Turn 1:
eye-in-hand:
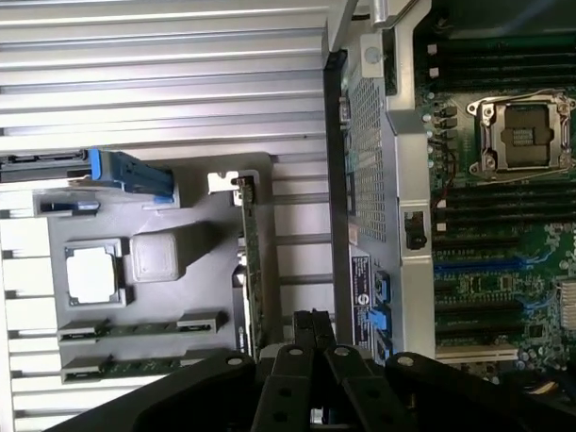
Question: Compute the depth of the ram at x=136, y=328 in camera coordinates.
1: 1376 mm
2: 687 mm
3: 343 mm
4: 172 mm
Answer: 3: 343 mm

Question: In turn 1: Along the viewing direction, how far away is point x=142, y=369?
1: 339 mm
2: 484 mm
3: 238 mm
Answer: 1: 339 mm

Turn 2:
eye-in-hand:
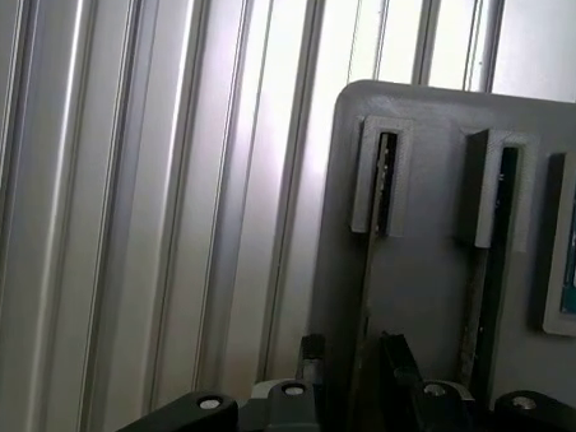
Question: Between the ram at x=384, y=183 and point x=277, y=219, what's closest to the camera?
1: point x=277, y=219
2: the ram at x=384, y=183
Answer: 2: the ram at x=384, y=183

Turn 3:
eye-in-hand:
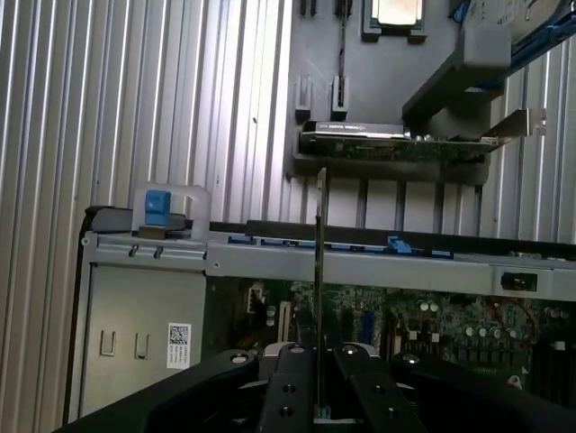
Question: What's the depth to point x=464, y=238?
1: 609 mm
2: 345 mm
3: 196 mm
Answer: 2: 345 mm

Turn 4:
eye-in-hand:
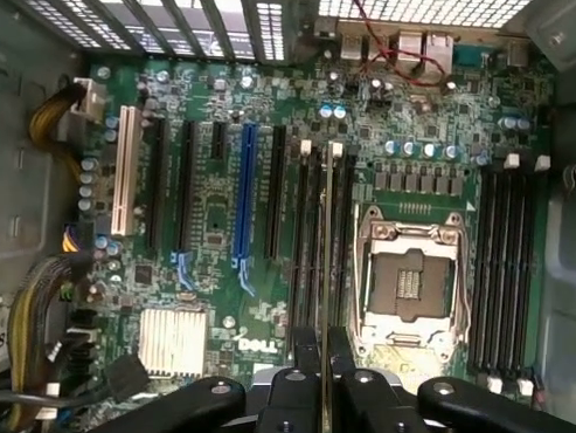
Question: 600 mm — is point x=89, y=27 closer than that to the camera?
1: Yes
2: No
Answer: 1: Yes

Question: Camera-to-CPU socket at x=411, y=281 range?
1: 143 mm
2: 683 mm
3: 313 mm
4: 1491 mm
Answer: 3: 313 mm

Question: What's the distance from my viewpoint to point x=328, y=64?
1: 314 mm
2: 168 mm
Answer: 1: 314 mm

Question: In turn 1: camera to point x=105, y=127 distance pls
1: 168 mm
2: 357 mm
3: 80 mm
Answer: 2: 357 mm

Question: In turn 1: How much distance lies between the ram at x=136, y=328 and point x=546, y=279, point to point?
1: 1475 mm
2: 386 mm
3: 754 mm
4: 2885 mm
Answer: 2: 386 mm

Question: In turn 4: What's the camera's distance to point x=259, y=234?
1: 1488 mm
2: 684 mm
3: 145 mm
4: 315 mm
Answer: 4: 315 mm

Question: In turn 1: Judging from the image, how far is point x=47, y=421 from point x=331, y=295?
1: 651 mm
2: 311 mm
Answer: 2: 311 mm

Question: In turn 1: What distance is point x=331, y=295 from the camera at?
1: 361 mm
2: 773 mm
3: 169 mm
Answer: 1: 361 mm

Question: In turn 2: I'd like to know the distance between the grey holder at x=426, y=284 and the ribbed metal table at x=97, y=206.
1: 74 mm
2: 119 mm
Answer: 2: 119 mm

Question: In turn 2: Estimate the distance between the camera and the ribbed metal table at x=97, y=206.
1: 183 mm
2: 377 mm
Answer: 1: 183 mm

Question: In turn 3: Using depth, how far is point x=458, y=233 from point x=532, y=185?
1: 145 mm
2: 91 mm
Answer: 2: 91 mm

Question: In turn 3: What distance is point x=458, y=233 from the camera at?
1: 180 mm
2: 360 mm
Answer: 2: 360 mm

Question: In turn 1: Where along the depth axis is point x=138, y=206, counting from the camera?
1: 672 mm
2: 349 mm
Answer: 2: 349 mm

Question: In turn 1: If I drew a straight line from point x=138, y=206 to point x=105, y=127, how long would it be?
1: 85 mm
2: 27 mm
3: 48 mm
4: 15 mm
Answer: 1: 85 mm

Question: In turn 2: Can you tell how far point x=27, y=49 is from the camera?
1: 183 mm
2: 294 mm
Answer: 1: 183 mm

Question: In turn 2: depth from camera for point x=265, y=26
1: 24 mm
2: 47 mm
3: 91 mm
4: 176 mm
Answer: 4: 176 mm

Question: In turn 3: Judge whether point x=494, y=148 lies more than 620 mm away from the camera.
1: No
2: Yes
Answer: 1: No

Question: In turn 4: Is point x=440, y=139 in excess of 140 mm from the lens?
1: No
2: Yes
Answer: 2: Yes

